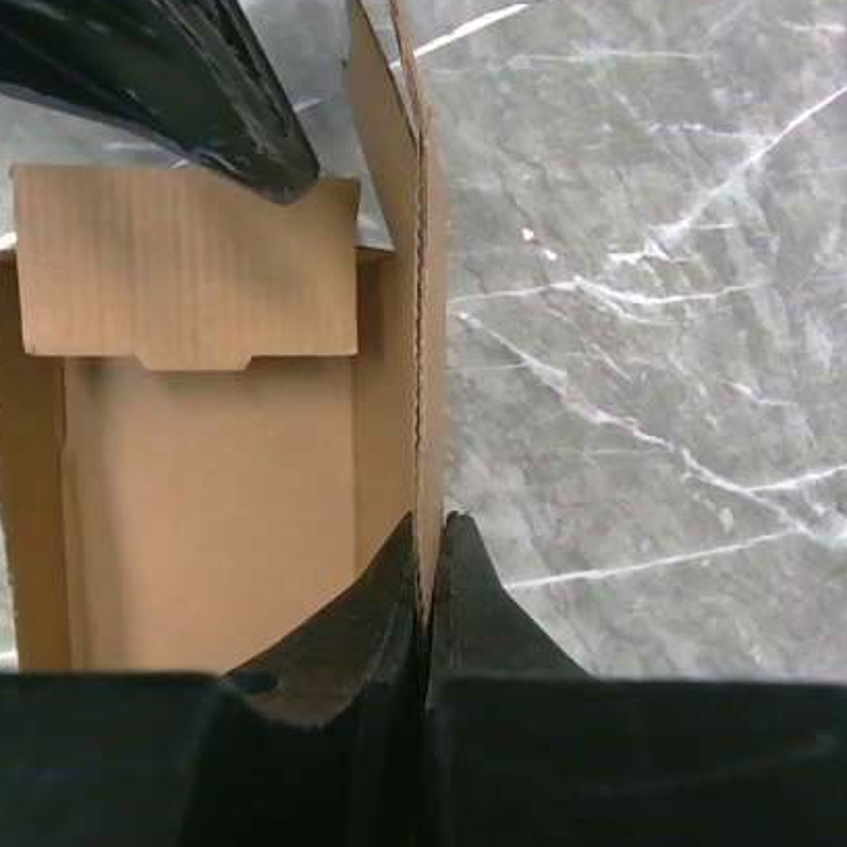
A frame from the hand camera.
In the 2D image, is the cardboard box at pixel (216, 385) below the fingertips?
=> No.
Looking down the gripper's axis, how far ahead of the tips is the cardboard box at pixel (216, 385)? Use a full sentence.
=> Depth-wise, along the approach, the cardboard box at pixel (216, 385) lies in front of the fingers by 9.6 cm.
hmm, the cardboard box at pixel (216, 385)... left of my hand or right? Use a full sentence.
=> The side of the gripper that the cardboard box at pixel (216, 385) is on is the left.
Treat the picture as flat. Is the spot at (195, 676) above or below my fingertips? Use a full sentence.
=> In the picture, the spot at (195, 676) is below the fingertips.
